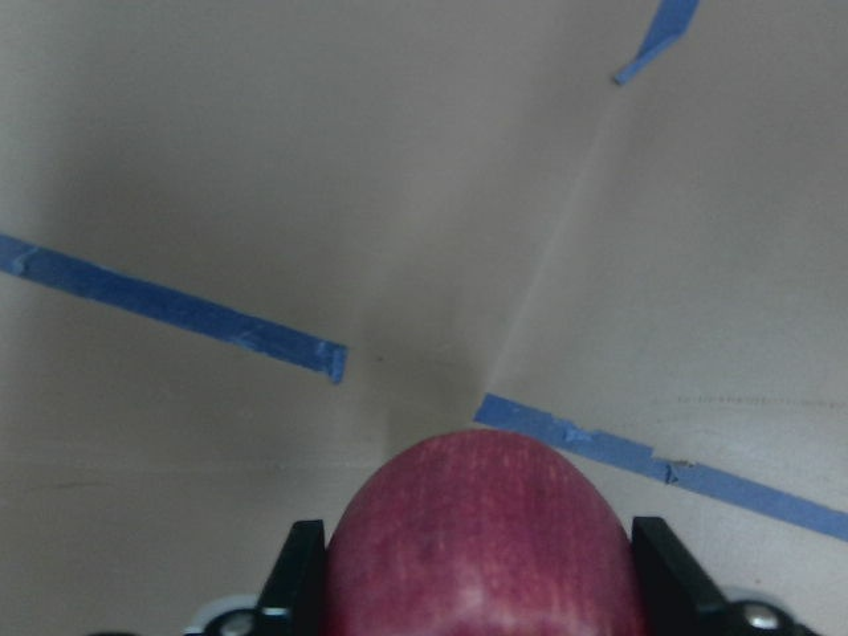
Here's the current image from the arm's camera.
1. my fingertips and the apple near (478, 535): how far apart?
1.5 inches.
